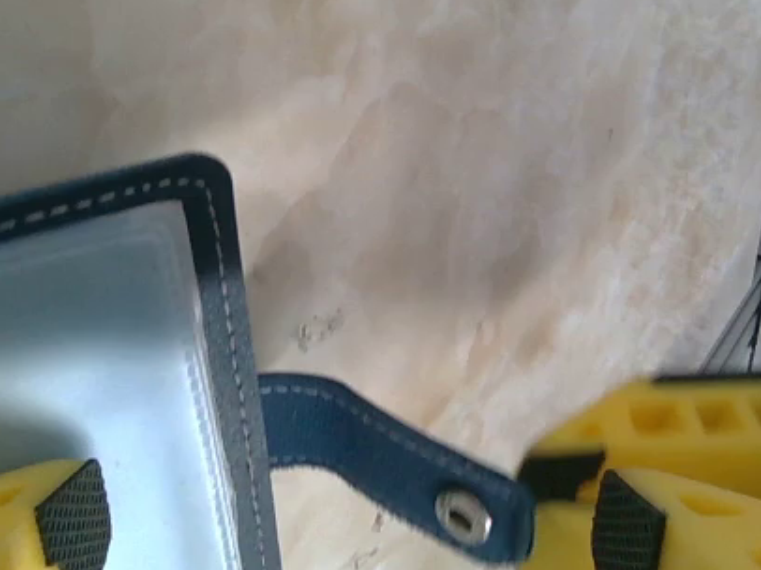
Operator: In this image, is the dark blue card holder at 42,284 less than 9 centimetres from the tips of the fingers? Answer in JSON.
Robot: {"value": true}
